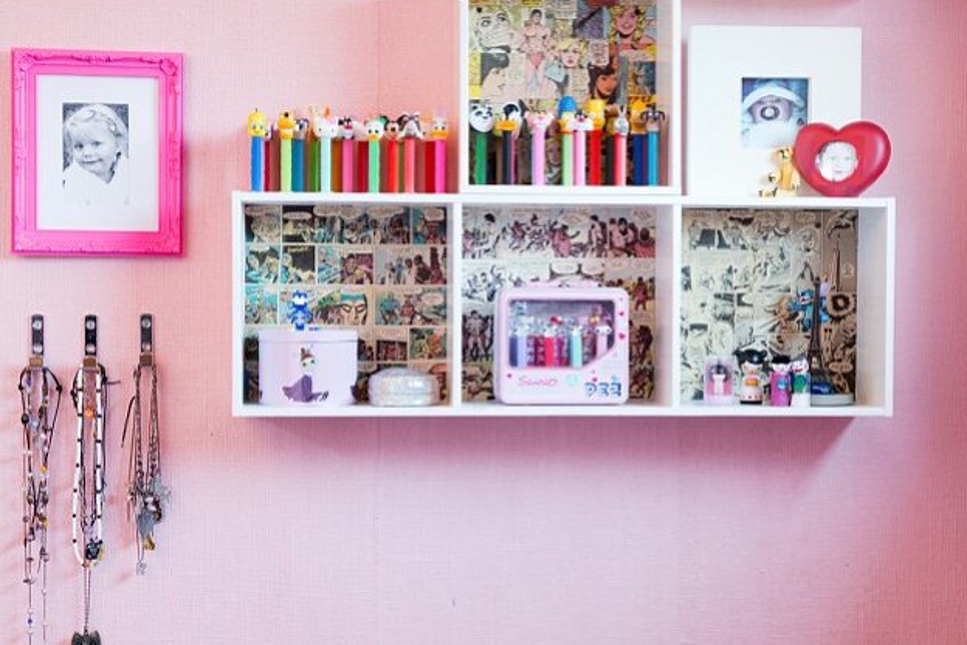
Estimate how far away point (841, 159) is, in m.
2.473
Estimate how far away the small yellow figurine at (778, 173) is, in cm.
251.6
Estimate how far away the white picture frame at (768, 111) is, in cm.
254.5
